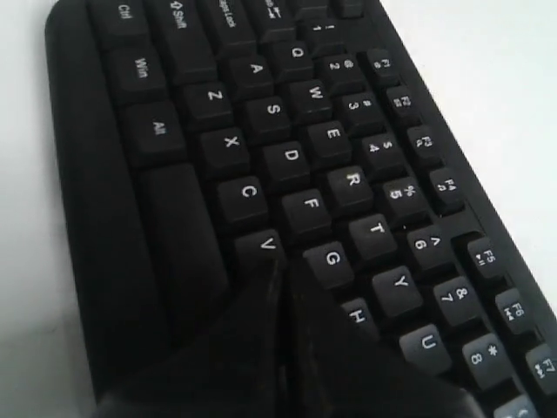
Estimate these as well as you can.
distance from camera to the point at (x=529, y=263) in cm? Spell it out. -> nineteen centimetres
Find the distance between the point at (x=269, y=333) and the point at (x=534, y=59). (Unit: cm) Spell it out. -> twenty-six centimetres
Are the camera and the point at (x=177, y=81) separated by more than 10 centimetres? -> yes
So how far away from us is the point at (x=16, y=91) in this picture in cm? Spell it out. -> fifteen centimetres
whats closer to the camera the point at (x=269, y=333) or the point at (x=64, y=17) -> the point at (x=269, y=333)
